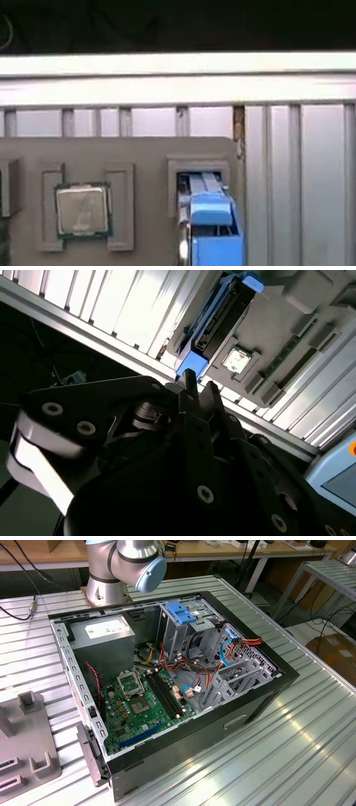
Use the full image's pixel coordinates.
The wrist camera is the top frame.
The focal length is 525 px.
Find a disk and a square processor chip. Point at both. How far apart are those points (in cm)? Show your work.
Disk: pixel (215, 262), depth ≈ 21.2 cm
Square processor chip: pixel (83, 209), depth ≈ 34.6 cm
Gap in the image plane ≈ 8.4 cm
Depth gap = 34.6 - 21.2 = 13.4 cm
Straight-line distance = √(gap in the image plane² + depth gap²) = √(8.4² + 13.4²) = 15.8 cm
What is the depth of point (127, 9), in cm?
119.0
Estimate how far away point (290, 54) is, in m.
0.37
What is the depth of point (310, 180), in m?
0.37
